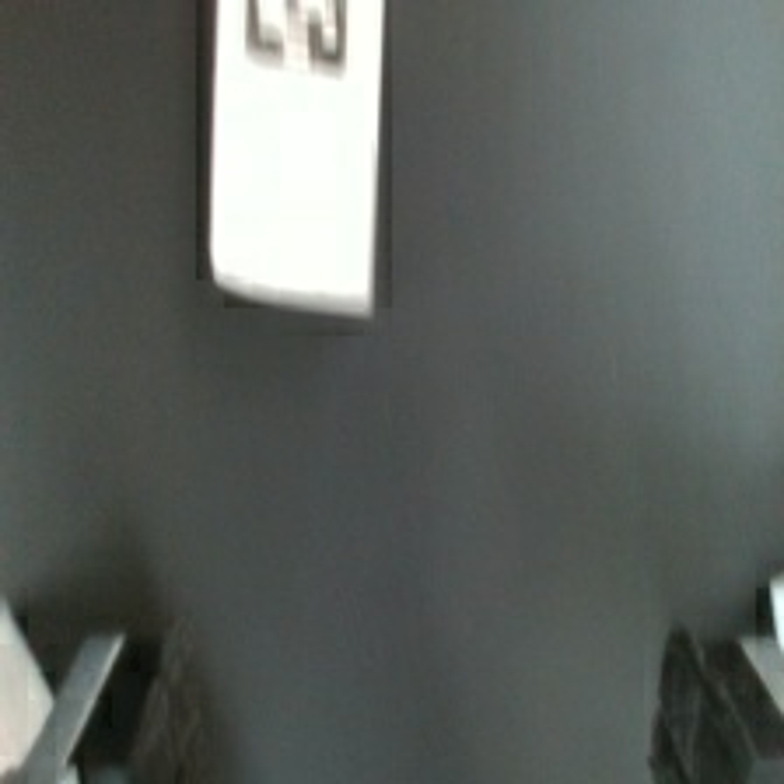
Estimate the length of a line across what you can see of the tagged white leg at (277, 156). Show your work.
Physical size ≈ 3.3 cm
Edge pixels: (208, 154), (379, 159)
Size in pixels = √((379 − 208)² + (159 − 154)²) = 171 px
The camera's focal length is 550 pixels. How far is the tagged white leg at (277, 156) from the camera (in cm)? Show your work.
Depth = focal length × physical size / size in pixels = 550 × 3.3 / 171 = 10.6 cm
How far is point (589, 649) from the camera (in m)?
0.139
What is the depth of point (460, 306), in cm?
13.8
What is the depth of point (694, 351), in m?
0.138
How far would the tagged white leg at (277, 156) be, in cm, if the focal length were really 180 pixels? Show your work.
Depth = focal length × physical size / size in pixels = 180 × 3.3 / 171 = 3.5 cm
